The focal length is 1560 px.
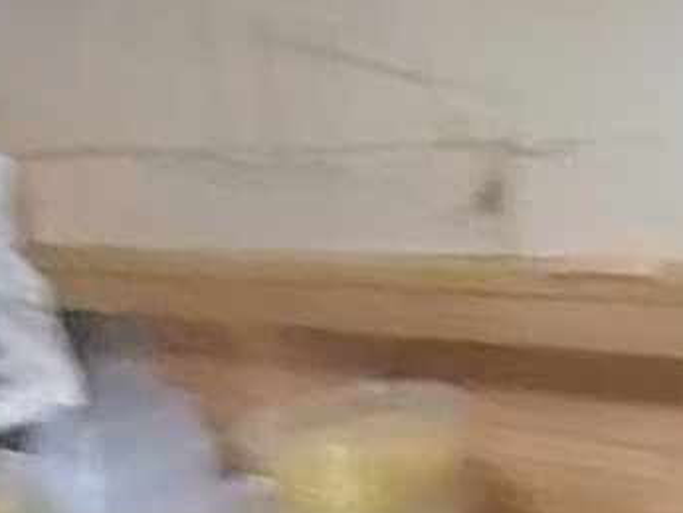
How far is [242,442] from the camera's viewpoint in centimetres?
142.1

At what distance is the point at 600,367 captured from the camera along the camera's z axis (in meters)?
1.145

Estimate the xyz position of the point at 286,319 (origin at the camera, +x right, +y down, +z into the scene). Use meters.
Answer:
(-0.051, 0.058, 1.423)

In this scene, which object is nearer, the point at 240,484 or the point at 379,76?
the point at 379,76

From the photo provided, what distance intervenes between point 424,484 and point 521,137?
0.894 feet

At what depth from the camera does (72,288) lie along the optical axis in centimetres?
158.9

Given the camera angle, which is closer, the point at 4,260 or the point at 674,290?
the point at 674,290

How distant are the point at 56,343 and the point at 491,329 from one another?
58.2cm

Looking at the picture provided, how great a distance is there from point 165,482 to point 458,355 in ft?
1.227

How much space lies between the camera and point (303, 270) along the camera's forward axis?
55.37 inches

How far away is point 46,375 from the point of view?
1.593m

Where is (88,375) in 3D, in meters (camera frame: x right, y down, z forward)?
(-0.259, 0.122, 1.592)

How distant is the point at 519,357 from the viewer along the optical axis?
46.72 inches

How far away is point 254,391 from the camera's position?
1.442 meters

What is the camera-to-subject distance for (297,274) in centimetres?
140.9

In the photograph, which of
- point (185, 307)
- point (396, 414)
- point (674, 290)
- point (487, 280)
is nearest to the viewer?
point (674, 290)

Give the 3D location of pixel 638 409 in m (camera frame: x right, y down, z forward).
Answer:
(0.220, 0.113, 1.153)

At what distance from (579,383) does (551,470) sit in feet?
0.357

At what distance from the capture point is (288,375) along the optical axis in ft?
4.673

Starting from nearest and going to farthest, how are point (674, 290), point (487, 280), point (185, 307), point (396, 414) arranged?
point (674, 290)
point (487, 280)
point (396, 414)
point (185, 307)

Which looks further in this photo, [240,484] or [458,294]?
[240,484]

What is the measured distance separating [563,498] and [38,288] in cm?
61.8
